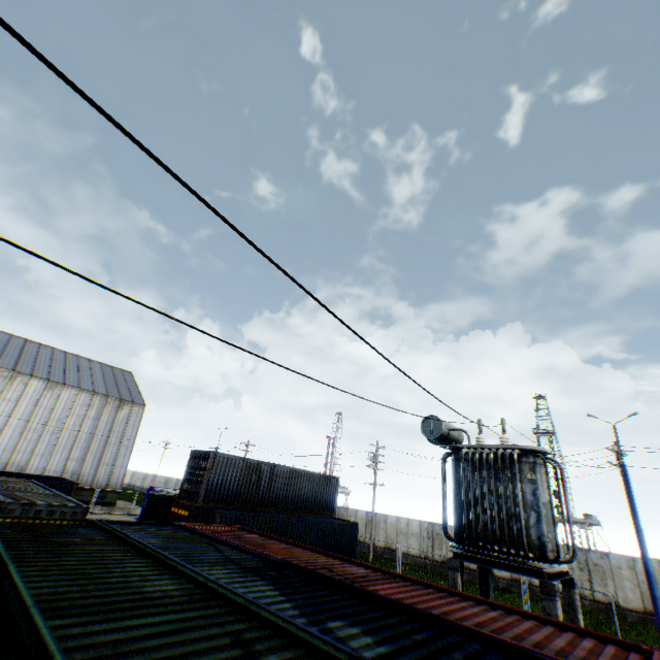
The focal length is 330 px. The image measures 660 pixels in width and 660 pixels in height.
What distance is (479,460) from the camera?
10.1 m

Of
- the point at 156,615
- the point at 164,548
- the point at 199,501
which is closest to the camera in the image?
the point at 156,615

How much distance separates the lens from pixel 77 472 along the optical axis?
109 feet

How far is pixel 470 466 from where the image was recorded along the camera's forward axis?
964 centimetres

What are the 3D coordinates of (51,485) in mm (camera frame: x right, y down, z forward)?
(-18557, 10325, 21953)

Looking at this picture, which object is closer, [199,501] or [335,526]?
[199,501]

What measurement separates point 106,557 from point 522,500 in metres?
9.89

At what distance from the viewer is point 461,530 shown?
31.5ft

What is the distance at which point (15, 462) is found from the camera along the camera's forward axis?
1192 inches

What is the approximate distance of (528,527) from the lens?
862 centimetres

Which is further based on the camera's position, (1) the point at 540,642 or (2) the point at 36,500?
(2) the point at 36,500

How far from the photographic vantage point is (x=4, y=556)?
5262mm

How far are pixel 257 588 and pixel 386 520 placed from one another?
3087 cm

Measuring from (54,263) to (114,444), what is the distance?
1692 inches

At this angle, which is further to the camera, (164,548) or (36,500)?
(36,500)

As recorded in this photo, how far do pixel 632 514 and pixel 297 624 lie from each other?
61.9ft

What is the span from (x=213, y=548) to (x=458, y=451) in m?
7.66

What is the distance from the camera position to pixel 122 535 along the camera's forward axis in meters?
8.05

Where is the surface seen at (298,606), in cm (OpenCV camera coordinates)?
(-51, 448, 534)

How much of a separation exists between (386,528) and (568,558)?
27.5 meters

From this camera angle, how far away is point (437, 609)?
6.19m

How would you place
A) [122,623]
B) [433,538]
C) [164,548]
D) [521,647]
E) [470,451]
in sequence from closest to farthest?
[122,623], [521,647], [164,548], [470,451], [433,538]

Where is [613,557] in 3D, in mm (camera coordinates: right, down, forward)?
(18497, 14858, 21562)
